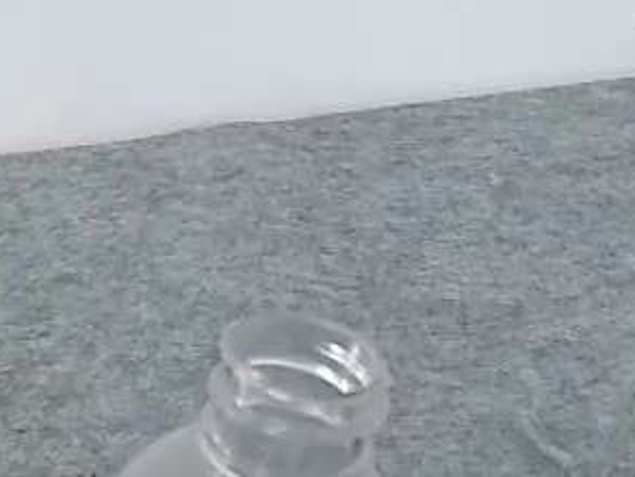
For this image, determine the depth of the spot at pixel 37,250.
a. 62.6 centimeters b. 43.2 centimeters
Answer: b
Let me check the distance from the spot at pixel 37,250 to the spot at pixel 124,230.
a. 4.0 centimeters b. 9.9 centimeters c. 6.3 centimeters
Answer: a
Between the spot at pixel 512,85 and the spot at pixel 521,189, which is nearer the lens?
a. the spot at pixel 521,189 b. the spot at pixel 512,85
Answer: a
